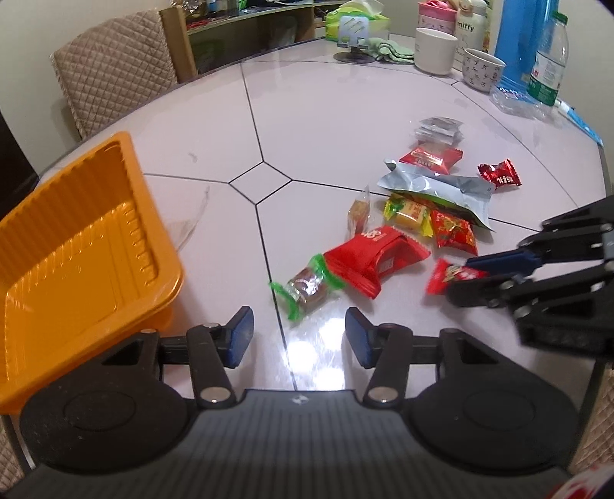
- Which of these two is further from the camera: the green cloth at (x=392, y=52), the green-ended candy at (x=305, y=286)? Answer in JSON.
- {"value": "green cloth"}
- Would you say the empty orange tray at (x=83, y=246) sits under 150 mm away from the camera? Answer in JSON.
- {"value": false}
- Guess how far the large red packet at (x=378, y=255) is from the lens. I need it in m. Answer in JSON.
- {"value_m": 0.180}
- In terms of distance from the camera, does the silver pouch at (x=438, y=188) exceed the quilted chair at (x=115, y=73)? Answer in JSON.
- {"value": false}
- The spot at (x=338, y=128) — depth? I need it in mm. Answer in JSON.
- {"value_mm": 324}
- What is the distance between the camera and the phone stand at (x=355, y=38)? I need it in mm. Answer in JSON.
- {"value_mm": 446}
